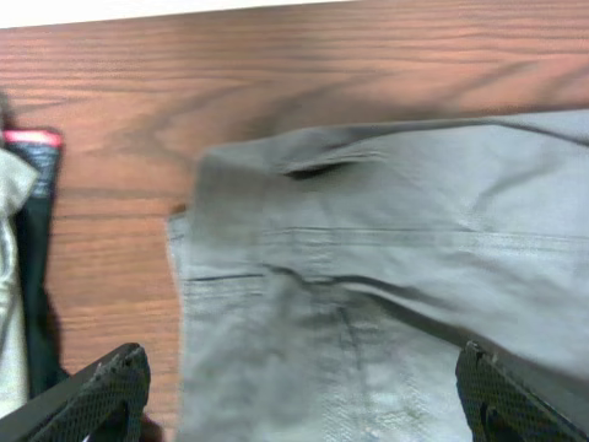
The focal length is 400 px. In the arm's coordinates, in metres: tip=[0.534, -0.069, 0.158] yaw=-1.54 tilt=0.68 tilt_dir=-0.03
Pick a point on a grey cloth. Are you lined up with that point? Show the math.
Grey cloth: at (384, 241)
Spot straight below the gripper: (291, 332)
Error right in the picture ≈ 0.063 m
Error up in the picture ≈ 0.058 m
Picture right, in the arm's axes = (cos(yaw), sin(yaw)) = (cos(-1.54), sin(-1.54)) = (0.031, -1.000)
Picture up, in the arm's axes = (-sin(yaw), cos(yaw)) = (1.000, 0.031)
Move = error right × picture right + error up × picture up = 0.063 × (0.031, -1.000) + 0.058 × (1.000, 0.031) = (0.060, -0.061) m
New position = tip + move = (0.534, -0.069) + (0.060, -0.061) = (0.594, -0.130) m
Distance to move = √(0.060² + (-0.061)²) = 0.086 m
Lined up (within 0.02 m)? 0.086 ≥ 0.02, so no
